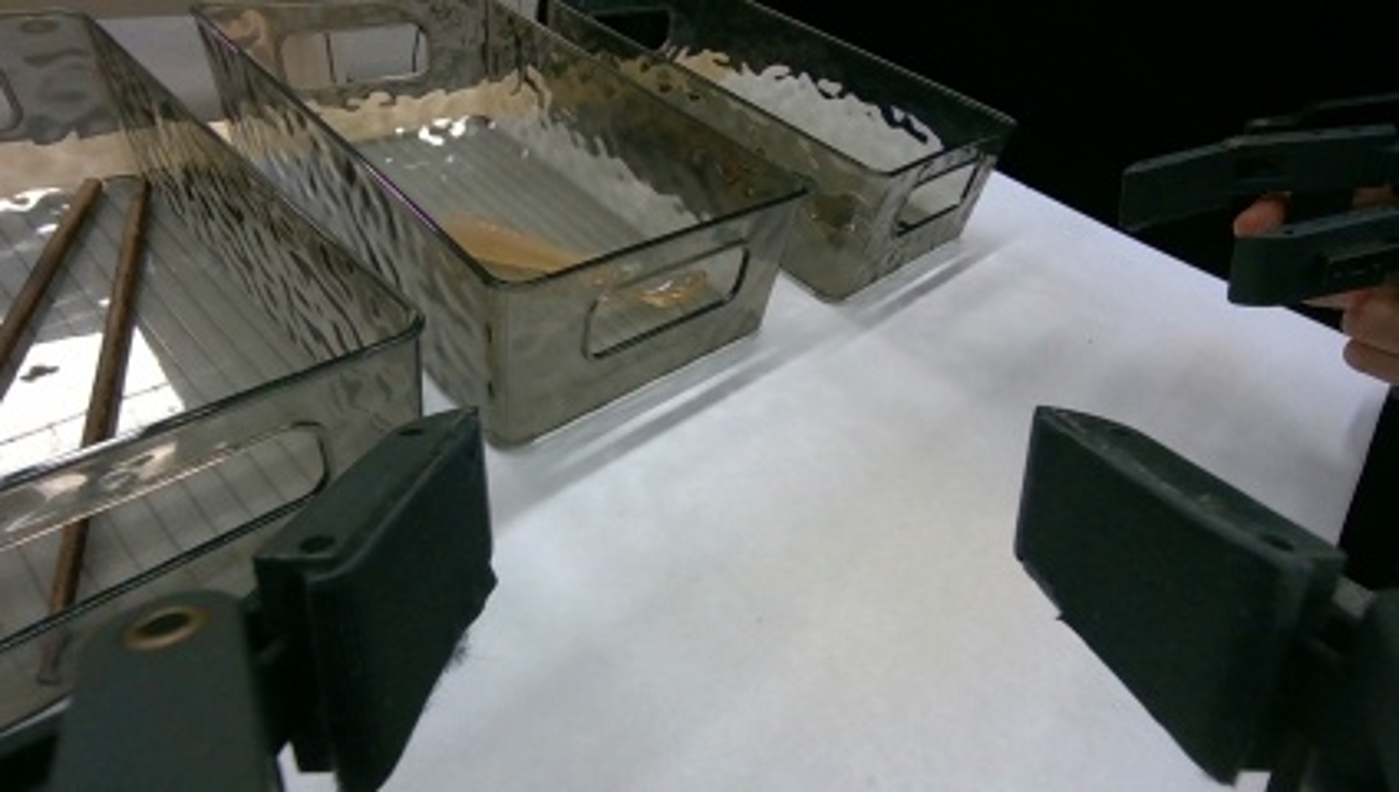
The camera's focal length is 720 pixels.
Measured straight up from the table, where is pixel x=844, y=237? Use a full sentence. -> Measured up from the table, pixel x=844, y=237 is at 3.9 centimetres.
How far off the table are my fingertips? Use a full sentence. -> The tool tip's height over the table is 12.9 centimetres.
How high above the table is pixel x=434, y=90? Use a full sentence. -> Measured up from the table, pixel x=434, y=90 is at 2.5 centimetres.
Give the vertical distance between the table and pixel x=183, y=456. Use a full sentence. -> Measured up from the table, pixel x=183, y=456 is at 6.9 centimetres.
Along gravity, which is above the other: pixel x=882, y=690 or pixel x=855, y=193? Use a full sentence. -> The one that's higher is pixel x=855, y=193.
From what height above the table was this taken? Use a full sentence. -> The lens's height over the table is 20.9 centimetres.
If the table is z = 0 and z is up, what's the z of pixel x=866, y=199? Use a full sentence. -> Pixel x=866, y=199 is 6.2 centimetres above the table.
